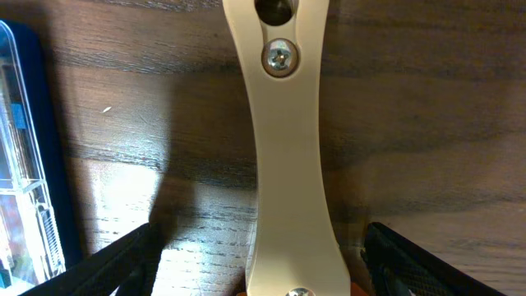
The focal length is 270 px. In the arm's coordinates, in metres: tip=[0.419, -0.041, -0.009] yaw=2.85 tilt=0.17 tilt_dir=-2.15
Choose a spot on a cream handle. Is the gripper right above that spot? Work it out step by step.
Cream handle: pixel (298, 260)
Going straight down, the gripper lands at: (260, 244)
Gap right in the image ≈ 0.011 m
Gap up in the image ≈ 0.004 m
Image right, in the arm's axes = (cos(yaw), sin(yaw)) = (cos(2.85), sin(2.85)) = (-0.958, 0.287)
Image up, in the arm's axes = (-sin(yaw), cos(yaw)) = (-0.287, -0.958)
Move = gap right × image right + gap up × image up = 0.011 × (-0.958, 0.287) + 0.004 × (-0.287, -0.958) = (-0.012, -0.001) m
Target = tip + move = (0.419, -0.041) + (-0.012, -0.001) = (0.407, -0.042) m
Length of the move = √((-0.012)² + (-0.001)²) = 0.012 m
Lined up (within 0.02 m)? 0.012 < 0.02, so yes
